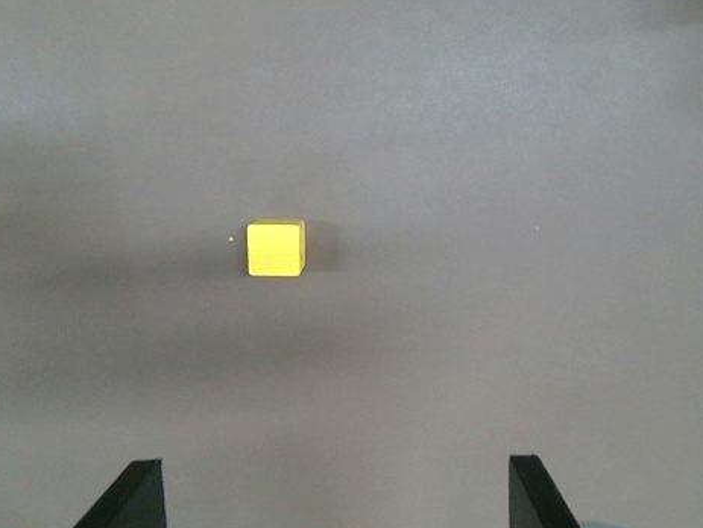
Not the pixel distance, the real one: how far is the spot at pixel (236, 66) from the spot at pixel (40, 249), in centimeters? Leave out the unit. 28.2
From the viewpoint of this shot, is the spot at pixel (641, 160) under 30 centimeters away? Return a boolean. False
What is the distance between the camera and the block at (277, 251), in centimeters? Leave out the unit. 55.4
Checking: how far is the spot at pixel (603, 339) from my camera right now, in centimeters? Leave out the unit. 59.8
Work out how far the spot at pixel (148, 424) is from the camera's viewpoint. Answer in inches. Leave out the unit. 25.8
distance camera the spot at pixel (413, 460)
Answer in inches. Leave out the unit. 25.2
